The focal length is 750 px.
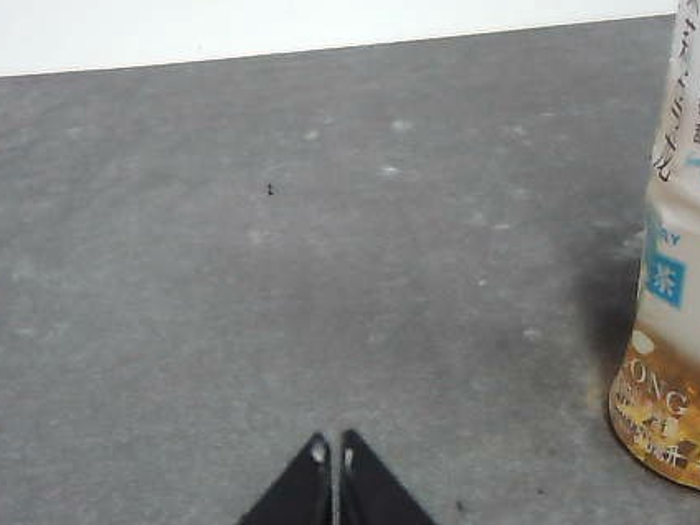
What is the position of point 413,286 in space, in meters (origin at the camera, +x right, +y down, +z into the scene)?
(0.031, 0.012, 0.364)

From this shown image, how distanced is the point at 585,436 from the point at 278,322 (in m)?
0.143

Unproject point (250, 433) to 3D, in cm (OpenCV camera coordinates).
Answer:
(-3.9, 6.6, 28.8)

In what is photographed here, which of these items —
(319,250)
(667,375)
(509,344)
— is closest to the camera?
(667,375)

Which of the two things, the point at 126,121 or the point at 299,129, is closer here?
the point at 299,129

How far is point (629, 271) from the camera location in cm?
36.1

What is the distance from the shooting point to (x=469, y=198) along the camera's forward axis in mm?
433

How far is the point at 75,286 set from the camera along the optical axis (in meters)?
0.383

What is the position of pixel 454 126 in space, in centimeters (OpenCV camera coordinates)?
(7.2, -9.4, 52.2)

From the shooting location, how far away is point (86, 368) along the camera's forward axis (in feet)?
1.074

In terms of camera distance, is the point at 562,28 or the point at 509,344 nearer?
the point at 509,344

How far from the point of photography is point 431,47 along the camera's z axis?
2.202 ft

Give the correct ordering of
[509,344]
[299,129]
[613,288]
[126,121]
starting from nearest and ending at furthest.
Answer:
[509,344] → [613,288] → [299,129] → [126,121]

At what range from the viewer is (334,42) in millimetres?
675

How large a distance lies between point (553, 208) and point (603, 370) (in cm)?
13.4

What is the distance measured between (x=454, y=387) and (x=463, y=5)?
46.2 cm

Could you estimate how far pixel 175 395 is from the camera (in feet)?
1.014

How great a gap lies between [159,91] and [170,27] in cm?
7.0

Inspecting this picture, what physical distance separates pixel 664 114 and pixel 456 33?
49.8cm

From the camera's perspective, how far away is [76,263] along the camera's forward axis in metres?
0.402

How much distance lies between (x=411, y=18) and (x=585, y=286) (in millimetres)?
392

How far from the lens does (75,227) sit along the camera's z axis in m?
0.436

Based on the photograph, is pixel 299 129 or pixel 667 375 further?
pixel 299 129
